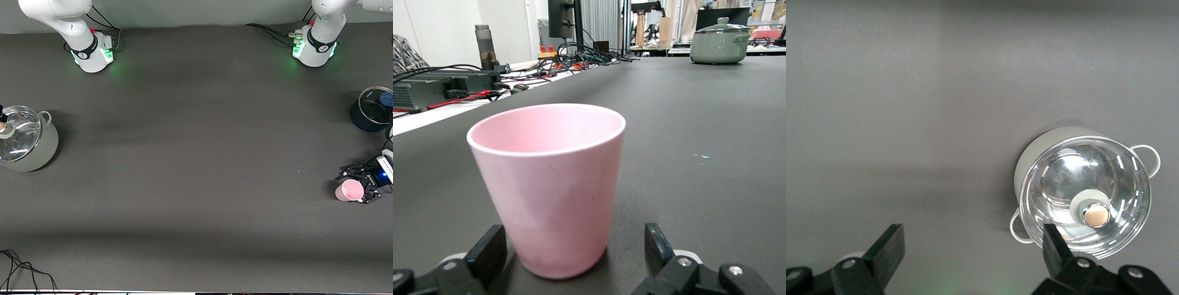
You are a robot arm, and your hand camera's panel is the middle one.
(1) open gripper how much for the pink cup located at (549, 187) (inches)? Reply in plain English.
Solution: Roughly 2.5 inches.
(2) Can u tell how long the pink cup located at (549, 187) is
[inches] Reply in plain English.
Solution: That's around 3.8 inches.
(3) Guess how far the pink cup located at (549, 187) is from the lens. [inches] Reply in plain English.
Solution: Looks like 3.7 inches.
